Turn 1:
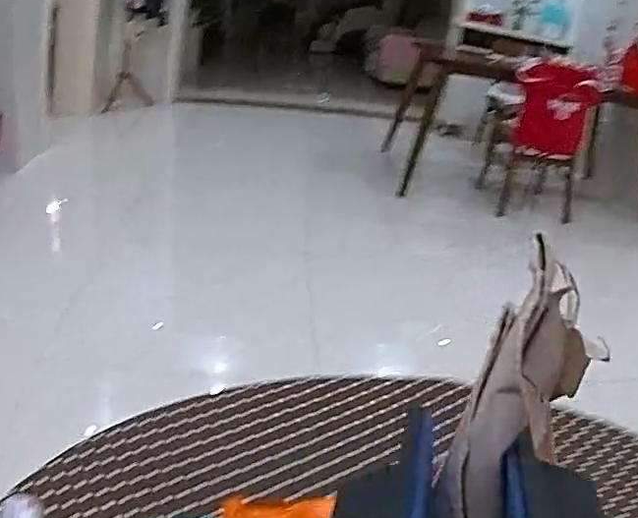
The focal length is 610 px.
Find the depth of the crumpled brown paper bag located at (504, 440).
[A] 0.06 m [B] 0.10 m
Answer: [B] 0.10 m
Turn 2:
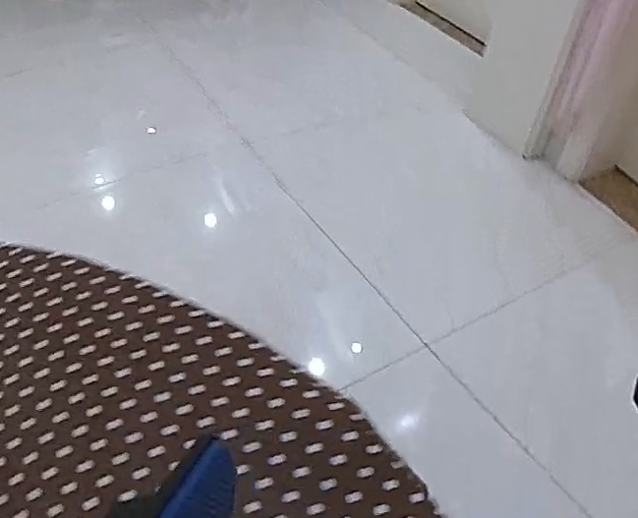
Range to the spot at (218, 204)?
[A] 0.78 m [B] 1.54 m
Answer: [B] 1.54 m
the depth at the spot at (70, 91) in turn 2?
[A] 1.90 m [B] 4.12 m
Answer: [A] 1.90 m
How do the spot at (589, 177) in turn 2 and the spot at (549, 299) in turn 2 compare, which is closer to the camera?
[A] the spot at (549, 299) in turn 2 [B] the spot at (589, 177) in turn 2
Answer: [A] the spot at (549, 299) in turn 2
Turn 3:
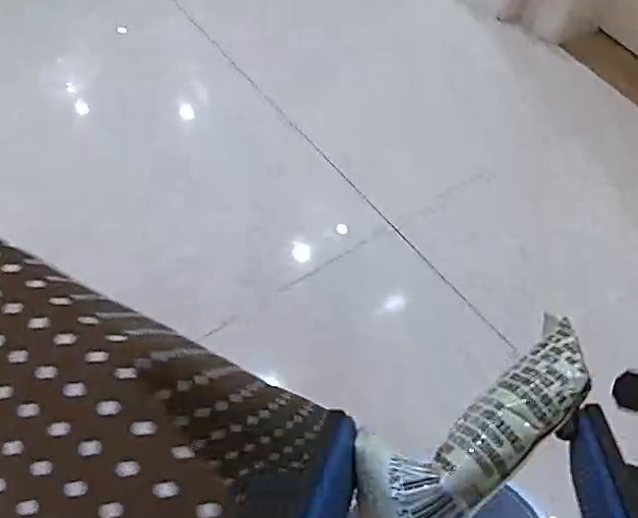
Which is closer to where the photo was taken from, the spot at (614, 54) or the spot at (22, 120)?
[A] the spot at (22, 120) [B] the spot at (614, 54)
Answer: [A] the spot at (22, 120)
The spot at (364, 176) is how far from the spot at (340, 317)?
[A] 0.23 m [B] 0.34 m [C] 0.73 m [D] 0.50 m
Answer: [B] 0.34 m
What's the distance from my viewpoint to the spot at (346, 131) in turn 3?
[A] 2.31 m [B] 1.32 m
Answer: [B] 1.32 m
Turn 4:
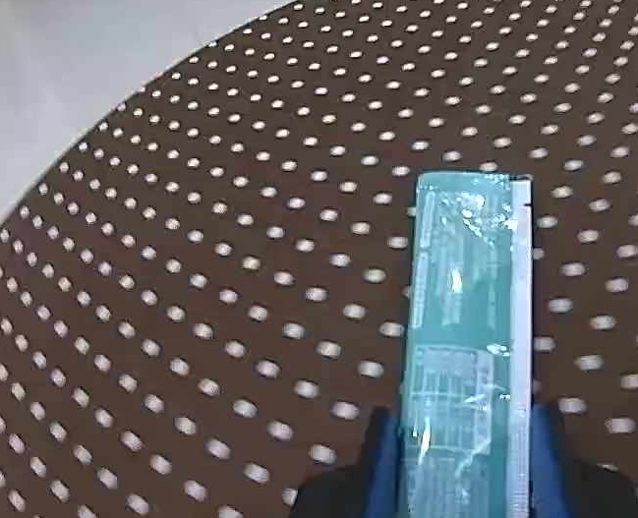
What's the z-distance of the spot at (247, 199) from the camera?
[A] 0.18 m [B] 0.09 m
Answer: [A] 0.18 m
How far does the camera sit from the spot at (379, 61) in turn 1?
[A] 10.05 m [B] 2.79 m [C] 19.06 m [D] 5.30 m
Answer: [D] 5.30 m
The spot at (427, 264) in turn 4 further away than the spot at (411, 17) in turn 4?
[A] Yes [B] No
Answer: [B] No
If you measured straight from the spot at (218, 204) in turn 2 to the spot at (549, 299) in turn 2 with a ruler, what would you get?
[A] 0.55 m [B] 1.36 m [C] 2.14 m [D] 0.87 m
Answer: [D] 0.87 m
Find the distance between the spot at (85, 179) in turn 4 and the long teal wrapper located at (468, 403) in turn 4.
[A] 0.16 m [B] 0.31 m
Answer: [A] 0.16 m
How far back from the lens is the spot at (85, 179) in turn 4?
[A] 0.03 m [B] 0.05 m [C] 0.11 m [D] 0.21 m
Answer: [D] 0.21 m
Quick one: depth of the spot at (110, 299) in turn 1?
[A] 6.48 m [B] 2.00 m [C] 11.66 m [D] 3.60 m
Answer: [B] 2.00 m
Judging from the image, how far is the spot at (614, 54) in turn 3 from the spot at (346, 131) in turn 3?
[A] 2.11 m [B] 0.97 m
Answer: [B] 0.97 m
